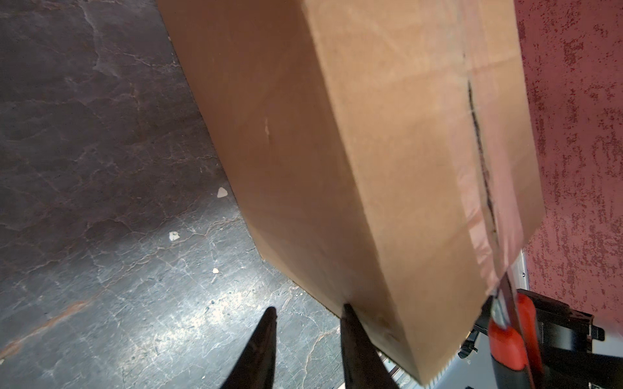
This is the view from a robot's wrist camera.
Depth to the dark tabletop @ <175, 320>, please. 17.5 cm
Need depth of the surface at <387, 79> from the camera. 5.6 cm
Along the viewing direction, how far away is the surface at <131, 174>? 16.2 cm
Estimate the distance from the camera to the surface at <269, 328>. 7.9 cm
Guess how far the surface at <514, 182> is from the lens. 10.3 cm
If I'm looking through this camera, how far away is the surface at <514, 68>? 10.1 cm
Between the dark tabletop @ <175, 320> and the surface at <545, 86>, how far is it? 73.5 cm
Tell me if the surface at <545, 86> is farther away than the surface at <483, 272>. yes
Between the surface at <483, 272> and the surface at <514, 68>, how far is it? 8.8 cm
